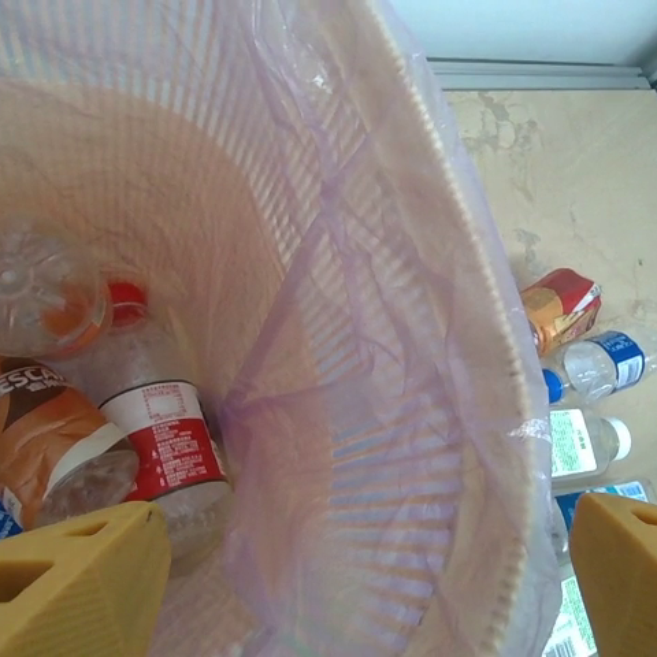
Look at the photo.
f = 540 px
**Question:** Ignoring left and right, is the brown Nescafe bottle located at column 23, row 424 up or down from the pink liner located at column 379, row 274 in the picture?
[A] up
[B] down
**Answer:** [B]

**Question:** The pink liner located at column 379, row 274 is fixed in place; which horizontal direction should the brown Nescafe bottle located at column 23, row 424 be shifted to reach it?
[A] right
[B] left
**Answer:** [A]

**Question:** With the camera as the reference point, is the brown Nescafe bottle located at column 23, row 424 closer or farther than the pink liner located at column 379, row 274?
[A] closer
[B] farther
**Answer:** [B]

